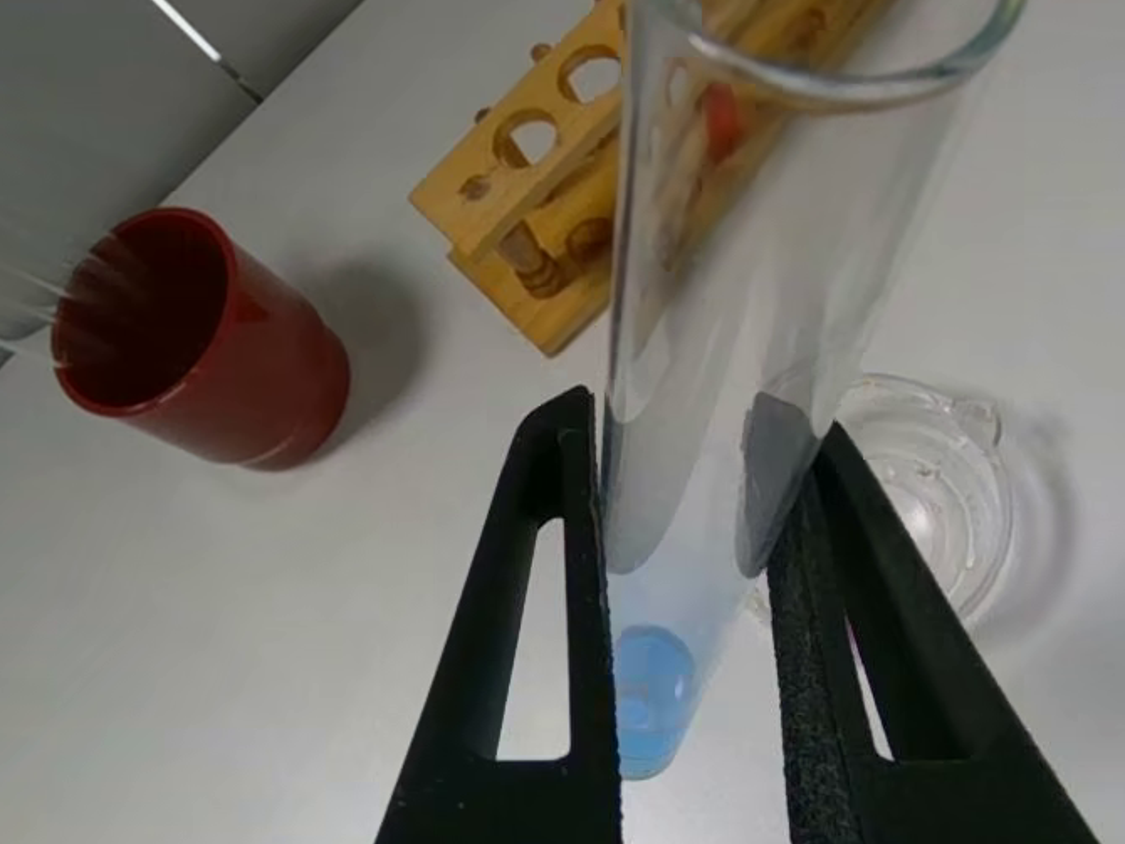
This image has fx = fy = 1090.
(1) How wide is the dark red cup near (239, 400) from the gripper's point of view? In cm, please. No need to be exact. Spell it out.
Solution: eight centimetres
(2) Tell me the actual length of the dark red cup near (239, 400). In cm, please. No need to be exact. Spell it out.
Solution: eleven centimetres
